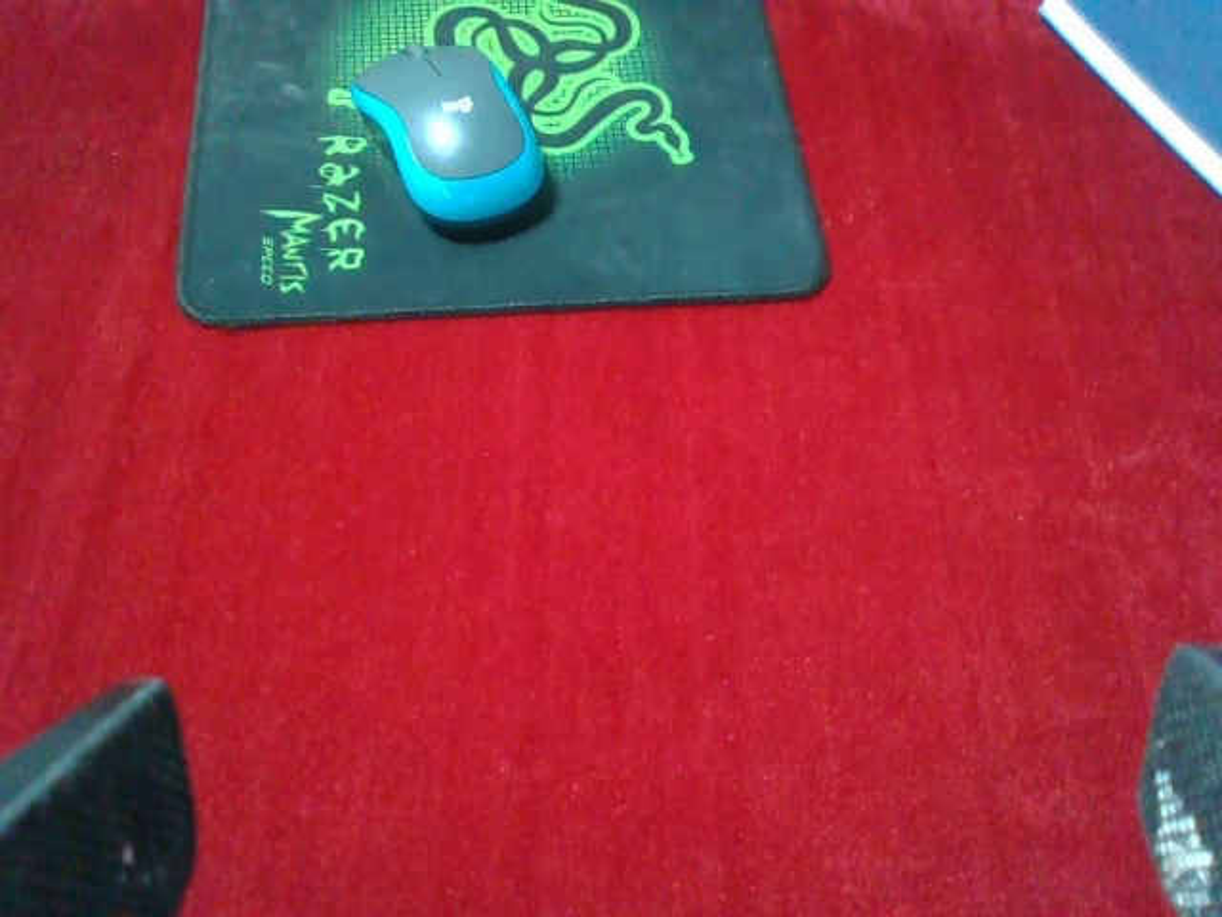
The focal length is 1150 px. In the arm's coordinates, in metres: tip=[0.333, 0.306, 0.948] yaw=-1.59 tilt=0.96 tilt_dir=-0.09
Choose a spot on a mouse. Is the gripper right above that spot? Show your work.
Mouse: at (451, 119)
Spot straight below the gripper: below the picture
Offset right in the picture ≈ -0.045 m
Offset up in the picture ≈ 0.296 m
Picture right, in the arm's axes = (cos(yaw), sin(yaw)) = (cos(-1.59), sin(-1.59)) = (-0.019, -1.000)
Picture up, in the arm's axes = (-sin(yaw), cos(yaw)) = (1.000, -0.019)
Move = offset right * picture right + offset up * picture up = -0.045 * (-0.019, -1.000) + 0.296 * (1.000, -0.019) = (0.297, 0.039) m
Goal = tip + move = (0.333, 0.306) + (0.297, 0.039) = (0.630, 0.345) m
Length of the move = sqrt(0.297^2 + 0.039^2) = 0.300 m
Lined up (within 0.02 m)? 0.300 >= 0.02, so no
